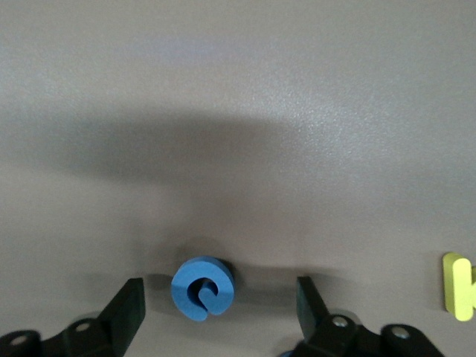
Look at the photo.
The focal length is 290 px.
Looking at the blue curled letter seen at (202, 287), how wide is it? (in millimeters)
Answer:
33 millimeters
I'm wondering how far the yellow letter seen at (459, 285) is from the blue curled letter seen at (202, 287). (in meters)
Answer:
0.128 meters
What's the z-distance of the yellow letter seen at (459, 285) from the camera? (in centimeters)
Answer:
14.1 centimeters
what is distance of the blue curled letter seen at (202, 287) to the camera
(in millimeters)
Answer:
146 millimeters
